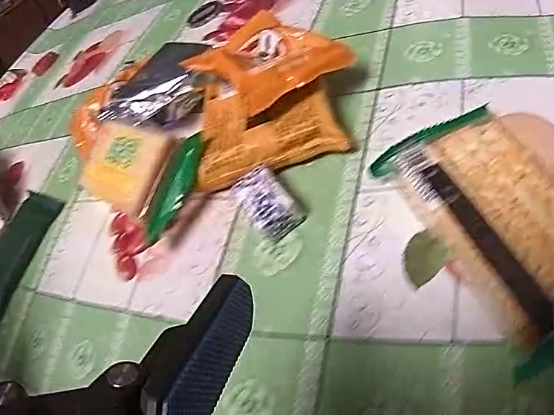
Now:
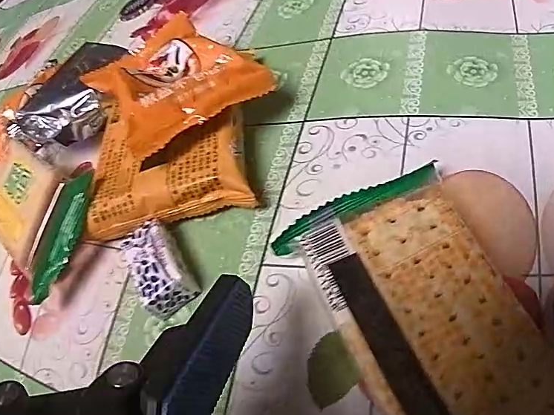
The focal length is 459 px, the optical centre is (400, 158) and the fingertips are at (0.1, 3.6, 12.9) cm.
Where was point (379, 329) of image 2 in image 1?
[463, 209]
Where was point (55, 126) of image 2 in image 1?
[150, 109]
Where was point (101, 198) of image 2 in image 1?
[212, 153]
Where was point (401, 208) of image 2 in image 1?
[468, 132]
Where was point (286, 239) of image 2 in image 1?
[381, 162]
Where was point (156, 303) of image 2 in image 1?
[269, 226]
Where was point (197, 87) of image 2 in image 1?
[294, 60]
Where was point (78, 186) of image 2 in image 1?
[190, 145]
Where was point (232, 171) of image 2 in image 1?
[329, 121]
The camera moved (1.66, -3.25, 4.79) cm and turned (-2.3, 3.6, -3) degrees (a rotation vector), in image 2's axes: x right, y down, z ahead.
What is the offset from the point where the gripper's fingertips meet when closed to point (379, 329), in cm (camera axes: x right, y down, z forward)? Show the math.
In image 1: (463, 209)
Lens distortion: small
With the camera's turn undone = (463, 209) rotated by (2.3, -3.6, 3) degrees = (431, 193)
Disparity in y = 193 - 329 = -136 px
Pixels from centre = 193 - 158 = 35 px
Depth = (focal length · move down - pixels from centre · move ahead) / disparity = (459 · (-3.25) - 35 · 4.79) / (-136) = (-1491.75 - 167.65) / (-136) = -1659.4 / (-136) = 12.2 cm
Right of the camera ≈ -0.6 cm
Down from the camera ≈ 4.8 cm
Offset = (right, down, depth) - fingertips = (-0.6, 4.8, 12.2) - (0.1, 3.6, 12.9) = (-0.7, 1.2, -0.7) cm
Between the fingers? yes
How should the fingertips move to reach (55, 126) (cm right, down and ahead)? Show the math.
In image 1: (150, 109)
Lens distortion: too large to triangulate
Estimated depth ≈ 19.5 cm
Right of the camera ≈ -18.6 cm
Down from the camera ≈ -1.7 cm
Offset = (right, down, depth) - fingertips = (-18.6, -1.7, 19.5) - (0.1, 3.6, 12.9) = (-18.7, -5.3, 6.6) cm
Between the fingers? no
